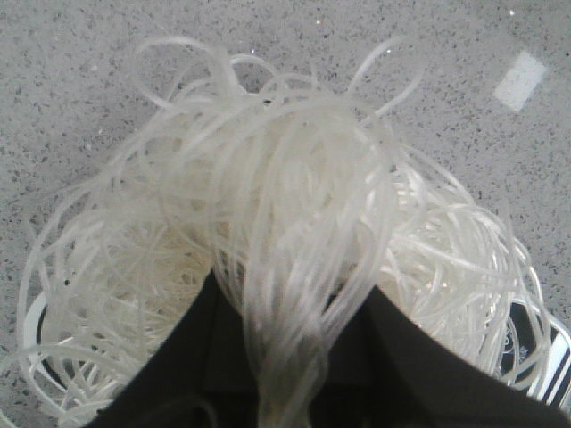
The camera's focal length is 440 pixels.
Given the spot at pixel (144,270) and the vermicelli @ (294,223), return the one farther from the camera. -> spot at pixel (144,270)
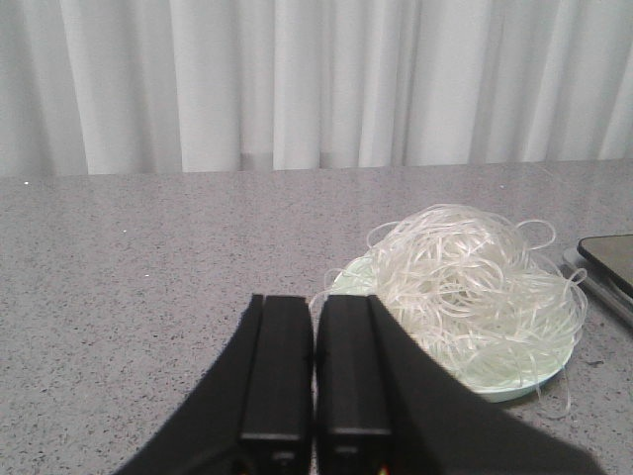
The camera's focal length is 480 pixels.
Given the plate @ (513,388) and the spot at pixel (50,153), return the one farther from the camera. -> spot at pixel (50,153)
